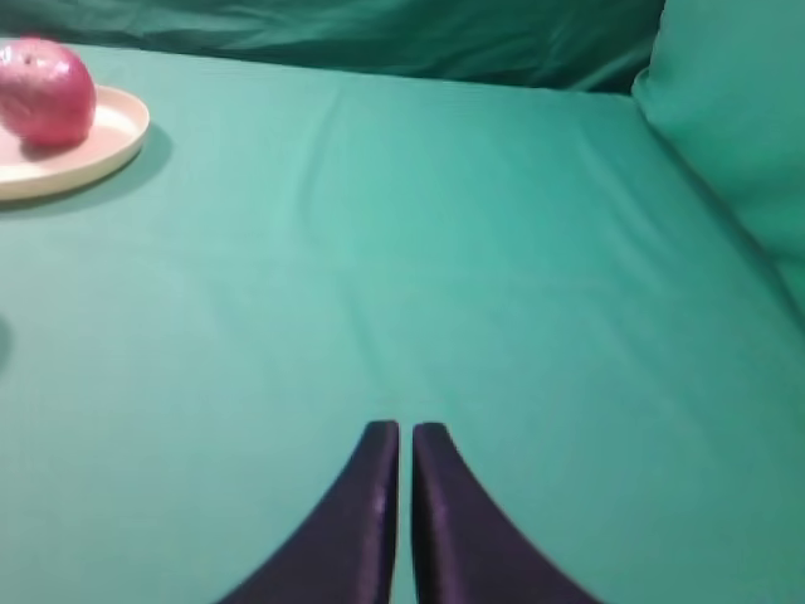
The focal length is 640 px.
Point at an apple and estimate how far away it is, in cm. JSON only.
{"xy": [45, 82], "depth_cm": 47.1}
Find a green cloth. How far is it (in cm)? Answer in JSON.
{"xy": [328, 252], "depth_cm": 43.0}
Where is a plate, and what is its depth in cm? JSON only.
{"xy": [32, 173], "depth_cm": 48.0}
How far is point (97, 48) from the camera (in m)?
0.71
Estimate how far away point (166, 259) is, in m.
0.41
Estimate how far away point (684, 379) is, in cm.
35.7
